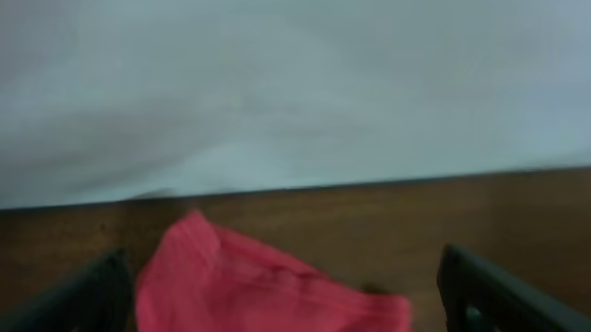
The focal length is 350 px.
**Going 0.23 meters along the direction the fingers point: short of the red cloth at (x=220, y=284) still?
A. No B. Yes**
A

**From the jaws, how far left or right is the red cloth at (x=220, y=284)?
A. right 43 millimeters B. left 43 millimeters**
B

